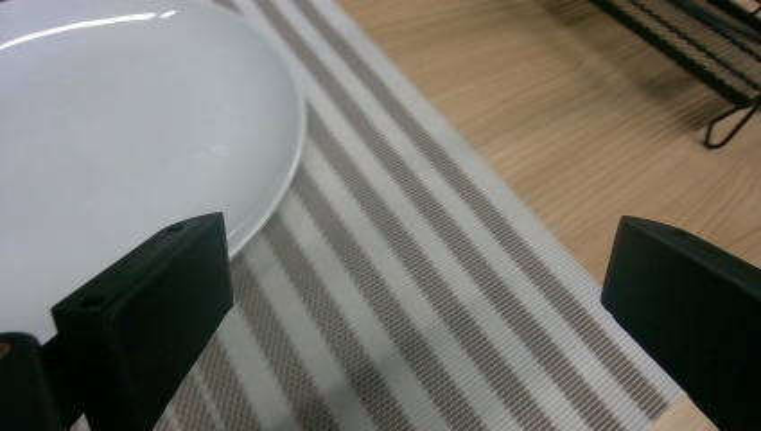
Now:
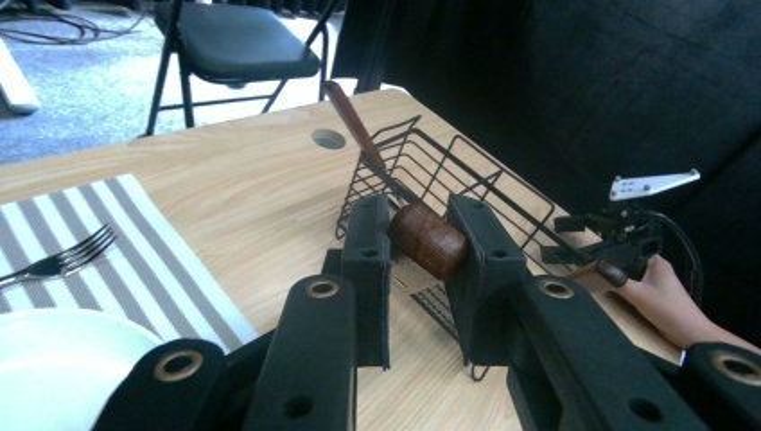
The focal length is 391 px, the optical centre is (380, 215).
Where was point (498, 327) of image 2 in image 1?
on the gripper
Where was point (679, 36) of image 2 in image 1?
out of view
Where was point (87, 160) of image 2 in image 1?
out of view
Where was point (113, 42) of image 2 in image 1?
out of view
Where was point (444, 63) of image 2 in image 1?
out of view
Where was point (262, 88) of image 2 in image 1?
out of view
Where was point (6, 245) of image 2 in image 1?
out of view
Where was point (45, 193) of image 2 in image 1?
out of view
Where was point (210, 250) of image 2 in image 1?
out of view
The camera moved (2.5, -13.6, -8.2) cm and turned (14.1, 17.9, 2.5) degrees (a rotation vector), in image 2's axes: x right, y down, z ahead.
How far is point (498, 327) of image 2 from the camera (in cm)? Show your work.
Match in image 1: it moves with the camera, so can't triangulate
Estimated depth ≈ 8.2 cm
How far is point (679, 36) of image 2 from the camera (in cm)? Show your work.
Match in image 1: out of view, so can't triangulate
Estimated depth ≈ 107.3 cm
